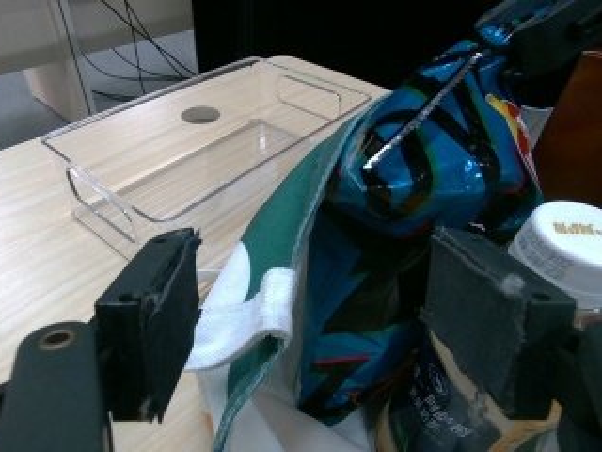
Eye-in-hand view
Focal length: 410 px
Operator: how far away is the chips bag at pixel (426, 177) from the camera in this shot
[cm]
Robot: ~14.0 centimeters
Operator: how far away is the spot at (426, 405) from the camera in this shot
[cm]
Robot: ~17.3 centimeters
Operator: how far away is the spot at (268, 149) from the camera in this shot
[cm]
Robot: ~46.5 centimeters
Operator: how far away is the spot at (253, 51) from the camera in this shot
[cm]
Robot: ~141.9 centimeters
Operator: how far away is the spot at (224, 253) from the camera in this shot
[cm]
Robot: ~33.6 centimeters
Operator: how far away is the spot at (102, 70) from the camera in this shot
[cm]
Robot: ~201.3 centimeters
